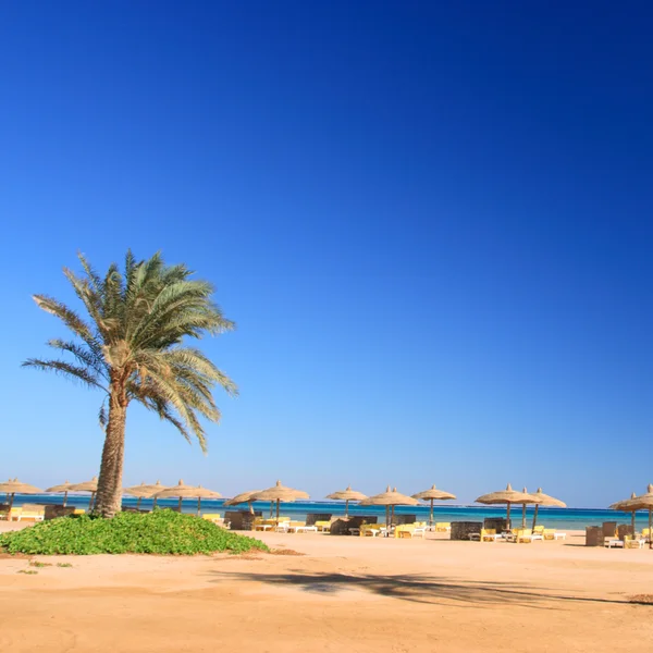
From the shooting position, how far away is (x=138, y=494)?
105 ft

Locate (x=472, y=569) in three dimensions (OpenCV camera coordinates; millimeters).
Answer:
(3050, 5069, 13898)

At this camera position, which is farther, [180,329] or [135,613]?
[180,329]

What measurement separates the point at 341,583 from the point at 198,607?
10.8 feet

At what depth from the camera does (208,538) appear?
15.4 meters

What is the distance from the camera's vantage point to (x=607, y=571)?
13.9 m

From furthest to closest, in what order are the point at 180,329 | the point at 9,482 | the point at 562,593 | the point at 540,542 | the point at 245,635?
the point at 9,482 > the point at 540,542 > the point at 180,329 > the point at 562,593 > the point at 245,635

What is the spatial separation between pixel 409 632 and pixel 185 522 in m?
9.63

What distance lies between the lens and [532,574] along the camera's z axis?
43.5 ft

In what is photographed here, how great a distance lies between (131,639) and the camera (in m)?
6.62

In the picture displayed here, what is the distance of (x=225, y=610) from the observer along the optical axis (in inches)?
329

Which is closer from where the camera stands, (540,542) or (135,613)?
(135,613)

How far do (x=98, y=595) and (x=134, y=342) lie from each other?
341 inches

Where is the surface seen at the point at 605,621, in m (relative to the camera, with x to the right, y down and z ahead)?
(3.40, 3.60, 8.12)

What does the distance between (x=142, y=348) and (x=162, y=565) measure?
6.22 m

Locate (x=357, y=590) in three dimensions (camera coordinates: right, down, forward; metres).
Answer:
(0.48, 4.11, 10.38)

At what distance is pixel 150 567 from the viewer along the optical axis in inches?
489

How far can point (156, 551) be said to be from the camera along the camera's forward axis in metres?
14.4

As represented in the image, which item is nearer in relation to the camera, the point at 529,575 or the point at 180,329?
the point at 529,575

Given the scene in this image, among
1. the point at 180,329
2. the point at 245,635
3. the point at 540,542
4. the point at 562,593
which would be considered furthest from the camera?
the point at 540,542

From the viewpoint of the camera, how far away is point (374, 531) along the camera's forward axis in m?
25.7

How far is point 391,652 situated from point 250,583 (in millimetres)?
4783

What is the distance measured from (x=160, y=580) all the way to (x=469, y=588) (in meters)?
5.06
